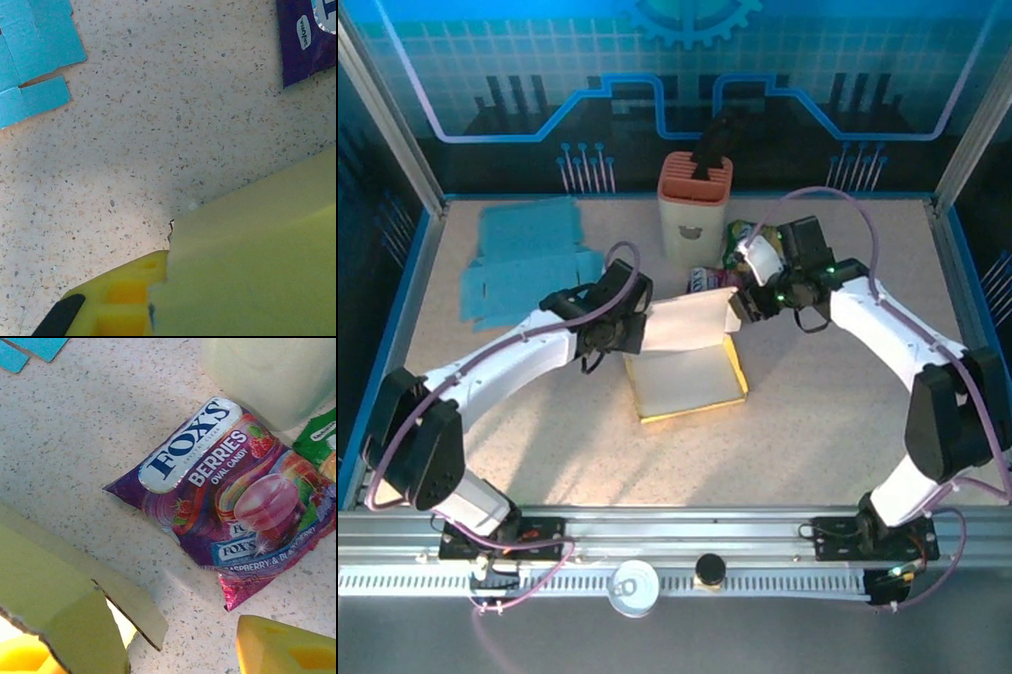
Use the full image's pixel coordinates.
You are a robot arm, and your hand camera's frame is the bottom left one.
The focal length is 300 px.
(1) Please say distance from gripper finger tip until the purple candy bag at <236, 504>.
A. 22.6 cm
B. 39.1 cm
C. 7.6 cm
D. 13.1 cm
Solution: D.
